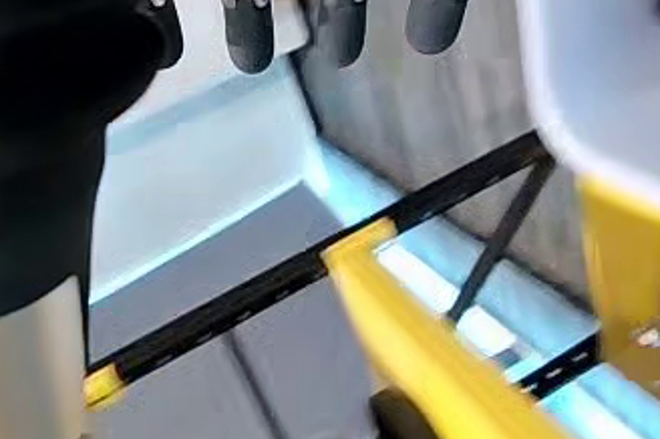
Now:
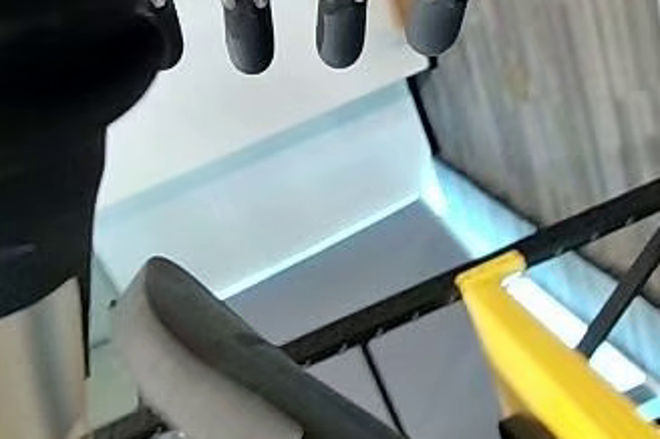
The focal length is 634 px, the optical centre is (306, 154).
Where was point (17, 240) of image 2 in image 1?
on the gripper
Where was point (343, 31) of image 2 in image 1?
on the gripper
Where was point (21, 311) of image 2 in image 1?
on the gripper
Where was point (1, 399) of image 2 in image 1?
on the gripper
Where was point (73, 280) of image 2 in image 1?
on the gripper
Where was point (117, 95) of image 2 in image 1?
on the gripper
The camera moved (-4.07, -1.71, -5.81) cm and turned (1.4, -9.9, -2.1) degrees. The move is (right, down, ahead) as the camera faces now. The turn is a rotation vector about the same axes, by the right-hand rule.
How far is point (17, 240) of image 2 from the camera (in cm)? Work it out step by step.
Match in image 1: it moves with the camera, so can't triangulate
Depth by eye ≈ 6.2 cm
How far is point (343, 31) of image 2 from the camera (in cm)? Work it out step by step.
Match in image 1: it moves with the camera, so can't triangulate
Depth by eye ≈ 19.8 cm
